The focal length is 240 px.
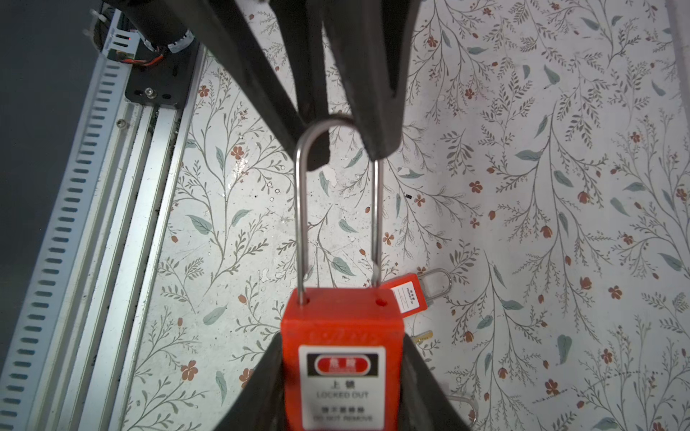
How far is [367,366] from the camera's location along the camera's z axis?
75 mm

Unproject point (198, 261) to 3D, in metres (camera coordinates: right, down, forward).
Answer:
(-0.169, 0.059, 0.283)

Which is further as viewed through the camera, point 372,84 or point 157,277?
point 157,277

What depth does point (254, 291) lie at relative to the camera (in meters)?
0.281

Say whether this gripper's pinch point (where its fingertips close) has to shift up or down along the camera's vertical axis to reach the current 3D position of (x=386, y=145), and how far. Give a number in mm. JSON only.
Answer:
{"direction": "up", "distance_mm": 68}

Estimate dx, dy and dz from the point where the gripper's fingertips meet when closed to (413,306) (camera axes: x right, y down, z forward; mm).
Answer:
(80, 53, 175)

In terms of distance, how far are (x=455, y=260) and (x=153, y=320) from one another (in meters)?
0.358

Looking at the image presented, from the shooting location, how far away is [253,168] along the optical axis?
30.6 centimetres

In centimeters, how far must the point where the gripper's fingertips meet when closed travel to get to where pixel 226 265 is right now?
23.4

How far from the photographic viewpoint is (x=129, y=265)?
27.7 centimetres

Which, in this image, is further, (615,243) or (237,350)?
(615,243)

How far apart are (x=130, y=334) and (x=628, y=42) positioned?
78.8 cm

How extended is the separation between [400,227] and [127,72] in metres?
0.402

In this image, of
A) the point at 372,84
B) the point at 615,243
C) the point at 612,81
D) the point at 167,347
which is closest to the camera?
the point at 372,84

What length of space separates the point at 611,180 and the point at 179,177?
0.574 meters

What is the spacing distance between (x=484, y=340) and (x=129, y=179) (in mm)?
464

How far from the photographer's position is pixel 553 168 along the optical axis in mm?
332

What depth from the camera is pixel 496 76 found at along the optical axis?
1.153 ft

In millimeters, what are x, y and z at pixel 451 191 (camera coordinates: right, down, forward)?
(142, -19, 317)

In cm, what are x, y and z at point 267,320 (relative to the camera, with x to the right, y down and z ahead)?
(-8.6, 12.1, 27.7)

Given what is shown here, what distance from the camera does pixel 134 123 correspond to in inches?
11.87

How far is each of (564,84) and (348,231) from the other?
380 mm

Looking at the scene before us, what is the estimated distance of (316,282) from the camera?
287mm

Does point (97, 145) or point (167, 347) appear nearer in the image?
point (167, 347)

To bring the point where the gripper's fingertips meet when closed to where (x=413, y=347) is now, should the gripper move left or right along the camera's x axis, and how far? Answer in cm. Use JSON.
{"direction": "right", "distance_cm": 2.4}

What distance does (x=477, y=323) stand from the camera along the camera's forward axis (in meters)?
0.291

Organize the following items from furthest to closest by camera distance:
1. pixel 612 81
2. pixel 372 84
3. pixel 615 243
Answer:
pixel 612 81
pixel 615 243
pixel 372 84
